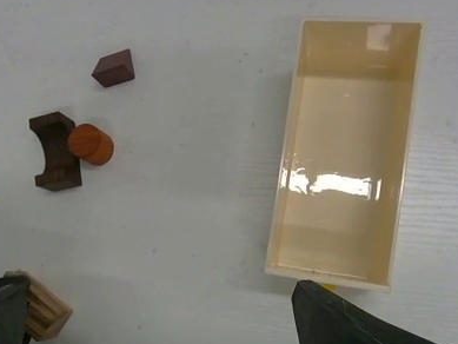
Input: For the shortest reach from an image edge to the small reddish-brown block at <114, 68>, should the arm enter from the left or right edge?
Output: left
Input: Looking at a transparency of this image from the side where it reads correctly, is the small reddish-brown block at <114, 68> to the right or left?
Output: left
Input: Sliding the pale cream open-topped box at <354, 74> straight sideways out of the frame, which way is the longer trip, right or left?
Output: left
